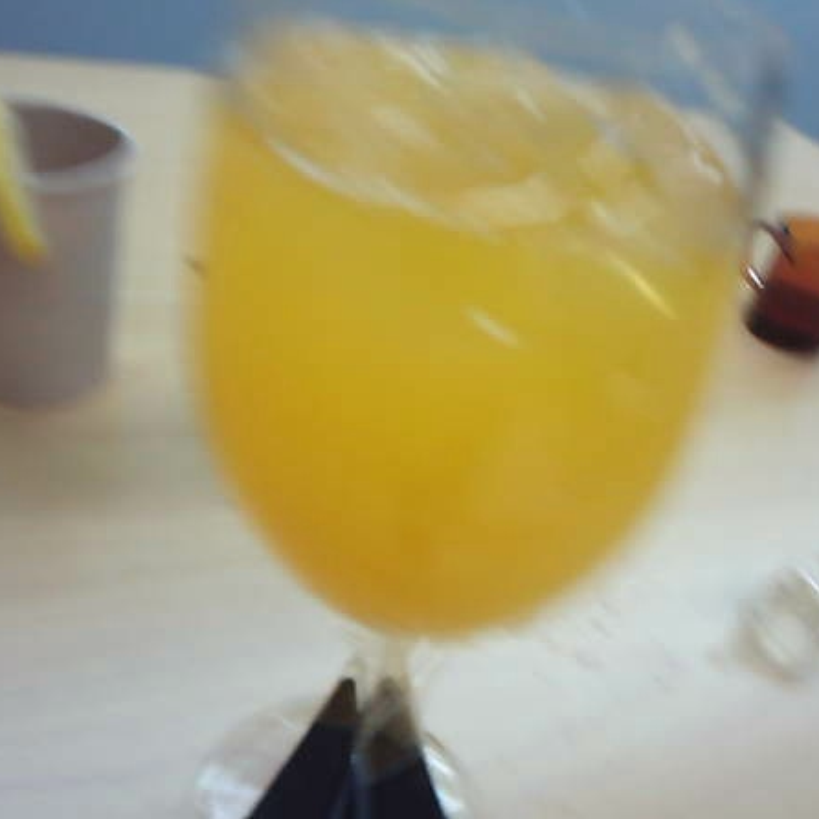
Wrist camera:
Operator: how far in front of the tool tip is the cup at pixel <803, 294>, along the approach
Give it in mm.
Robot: approximately 369 mm
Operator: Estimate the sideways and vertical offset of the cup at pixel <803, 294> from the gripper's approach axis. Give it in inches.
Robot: right 8.1 in / down 4.1 in
